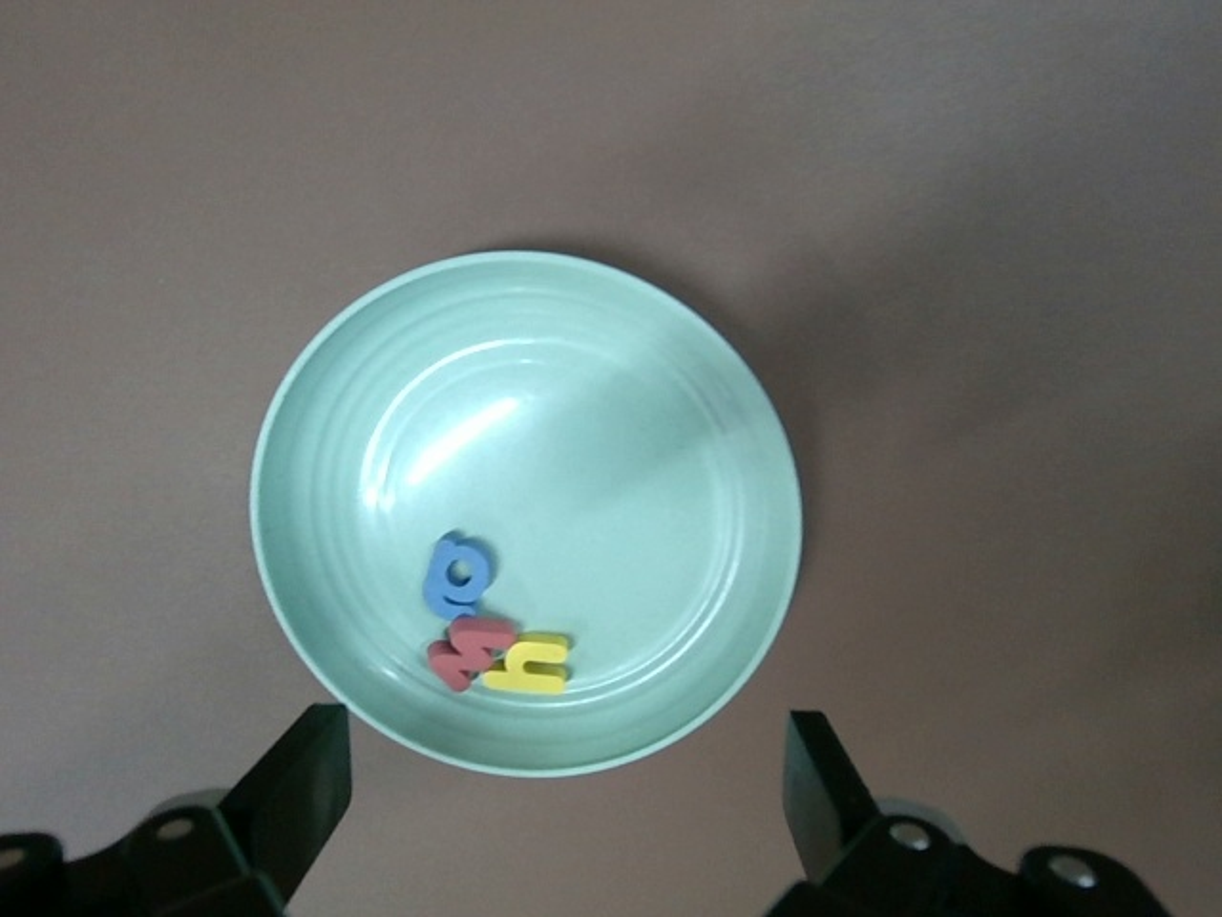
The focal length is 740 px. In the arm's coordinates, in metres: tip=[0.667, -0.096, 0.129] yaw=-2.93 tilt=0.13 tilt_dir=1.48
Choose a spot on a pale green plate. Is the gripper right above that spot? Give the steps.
Pale green plate: at (527, 402)
Where the gripper would land: (603, 556)
Error right in the image ≈ -0.026 m
Error up in the image ≈ 0.061 m
Image right, in the arm's axes = (cos(yaw), sin(yaw)) = (cos(-2.93), sin(-2.93)) = (-0.978, -0.210)
Image up, in the arm's axes = (-sin(yaw), cos(yaw)) = (0.210, -0.978)
Move = error right · image right + error up · image up = -0.026 · (-0.978, -0.210) + 0.061 · (0.210, -0.978) = (0.038, -0.054) m
Goal = tip + move = (0.667, -0.096) + (0.038, -0.054) = (0.705, -0.150) m
Length of the move = √(0.038² + (-0.054)²) = 0.066 m
Lined up (within 0.02 m)? 0.066 ≥ 0.02, so no
